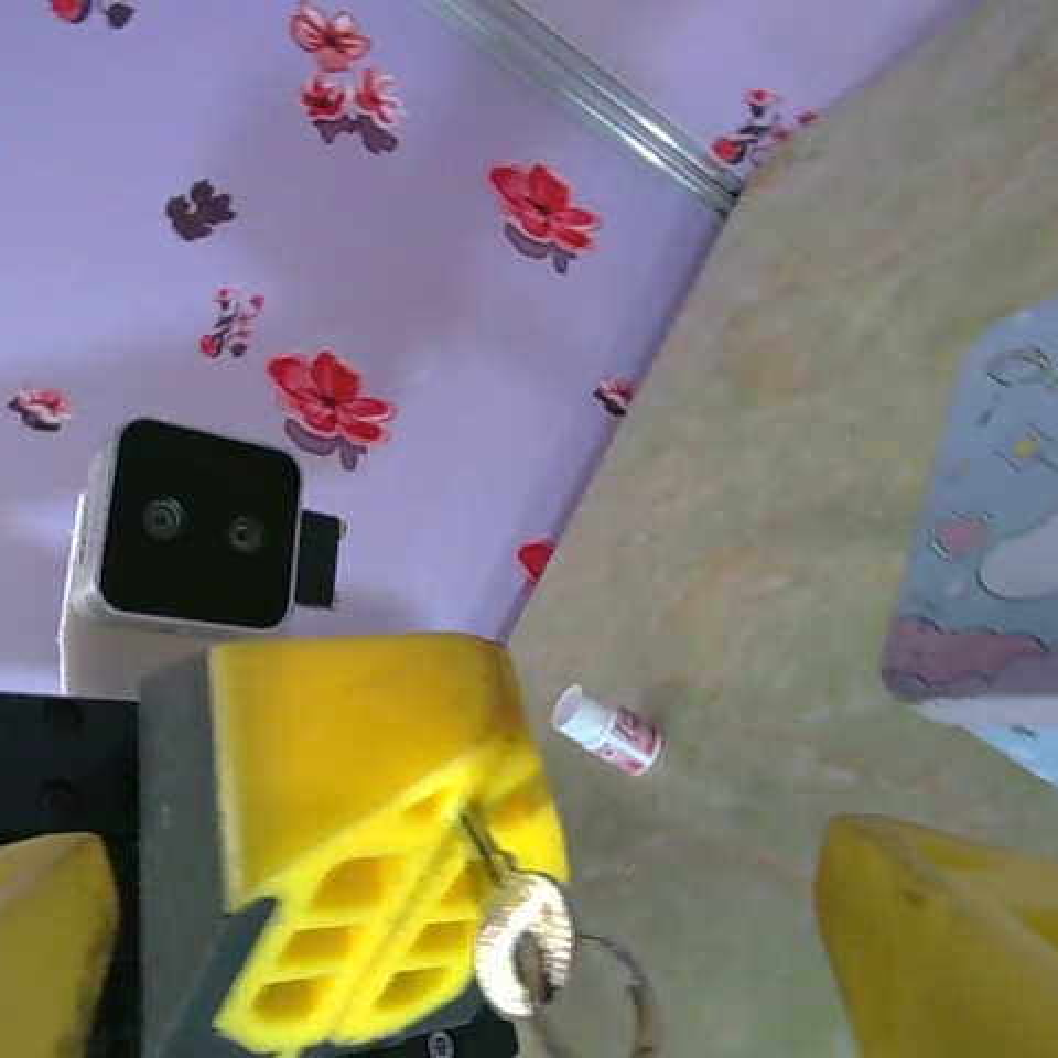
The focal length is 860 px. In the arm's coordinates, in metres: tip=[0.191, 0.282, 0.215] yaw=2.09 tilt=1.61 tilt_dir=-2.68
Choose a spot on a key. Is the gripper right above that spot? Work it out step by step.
Key: pixel (512, 944)
Where the gripper would land: (510, 892)
Offset right in the picture ≈ -0.003 m
Offset up in the picture ≈ -0.003 m
Picture right, in the arm's axes = (cos(yaw), sin(yaw)) = (cos(2.09), sin(2.09)) = (-0.496, 0.868)
Picture up, in the arm's axes = (-sin(yaw), cos(yaw)) = (-0.868, -0.496)
Move = offset right · picture right + offset up · picture up = -0.003 · (-0.496, 0.868) + (-0.003) · (-0.868, -0.496) = (0.004, -0.001) m
Target = tip + move = (0.191, 0.282) + (0.004, -0.001) = (0.195, 0.281) m
Length of the move = √(0.004² + (-0.001)²) = 0.004 m
Lined up (within 0.02 m)? 0.004 < 0.02, so yes
